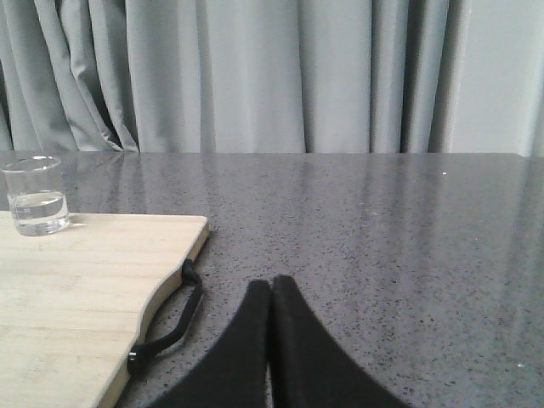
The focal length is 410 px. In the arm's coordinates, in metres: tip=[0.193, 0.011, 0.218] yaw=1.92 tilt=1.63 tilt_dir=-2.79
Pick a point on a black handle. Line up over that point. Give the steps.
Black handle: pixel (180, 330)
Going straight down, the gripper lands: below the picture
Offset right in the picture ≈ -0.062 m
Offset up in the picture ≈ 0.118 m
Picture right, in the arm's axes = (cos(yaw), sin(yaw)) = (cos(1.92), sin(1.92)) = (-0.342, 0.940)
Picture up, in the arm's axes = (-sin(yaw), cos(yaw)) = (-0.940, -0.342)
Move = offset right × picture right + offset up × picture up = -0.062 × (-0.342, 0.940) + 0.118 × (-0.940, -0.342) = (-0.090, -0.099) m
Target = tip + move = (0.193, 0.011) + (-0.090, -0.099) = (0.103, -0.088) m
Length of the move = √((-0.090)² + (-0.099)²) = 0.134 m
Already lined up (within 0.02 m)? 0.134 ≥ 0.02, so no
